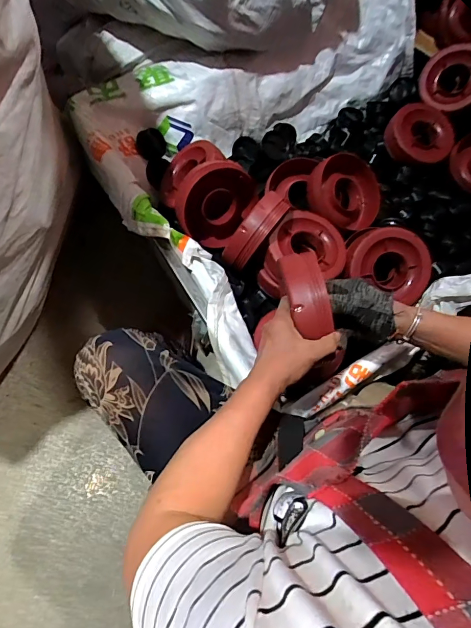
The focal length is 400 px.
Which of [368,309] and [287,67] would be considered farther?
[287,67]

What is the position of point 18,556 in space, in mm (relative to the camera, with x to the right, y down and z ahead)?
(-406, 453, 744)

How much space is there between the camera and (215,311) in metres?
0.710

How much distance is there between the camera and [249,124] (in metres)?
1.020

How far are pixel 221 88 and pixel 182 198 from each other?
367 millimetres

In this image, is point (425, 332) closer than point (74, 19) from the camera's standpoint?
Yes

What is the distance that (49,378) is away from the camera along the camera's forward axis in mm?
885

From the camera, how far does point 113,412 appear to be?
0.429m

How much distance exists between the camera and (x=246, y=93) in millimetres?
982

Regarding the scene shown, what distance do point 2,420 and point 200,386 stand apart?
60.6 centimetres

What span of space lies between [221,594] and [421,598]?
97mm

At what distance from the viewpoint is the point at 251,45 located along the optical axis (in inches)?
36.74

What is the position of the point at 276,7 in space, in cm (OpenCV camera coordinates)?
(8.9, -66.5, 86.3)

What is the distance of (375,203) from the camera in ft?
2.842

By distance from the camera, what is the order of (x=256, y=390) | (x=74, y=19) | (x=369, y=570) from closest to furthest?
(x=369, y=570) < (x=256, y=390) < (x=74, y=19)

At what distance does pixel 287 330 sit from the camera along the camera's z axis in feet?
1.606

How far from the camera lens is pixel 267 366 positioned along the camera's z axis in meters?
0.463

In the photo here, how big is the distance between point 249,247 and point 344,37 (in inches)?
27.52

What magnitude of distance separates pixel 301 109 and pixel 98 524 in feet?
3.607

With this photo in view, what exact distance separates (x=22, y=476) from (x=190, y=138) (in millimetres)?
855

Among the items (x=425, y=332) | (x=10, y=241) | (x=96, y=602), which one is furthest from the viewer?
(x=96, y=602)

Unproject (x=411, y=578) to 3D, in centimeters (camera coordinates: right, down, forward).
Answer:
(7.0, 10.6, 15.9)
